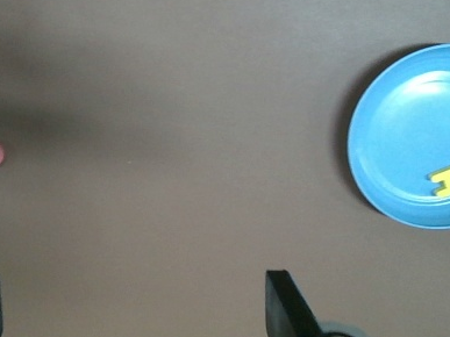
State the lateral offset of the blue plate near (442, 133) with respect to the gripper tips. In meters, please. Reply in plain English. Relative to the jaws, the side-to-side position of the blue plate near (442, 133) is 0.311 m right.
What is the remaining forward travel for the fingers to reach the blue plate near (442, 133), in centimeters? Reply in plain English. Ignoring sideways offset, the blue plate near (442, 133) is ahead of the fingertips along the approach axis by 31.3 cm.
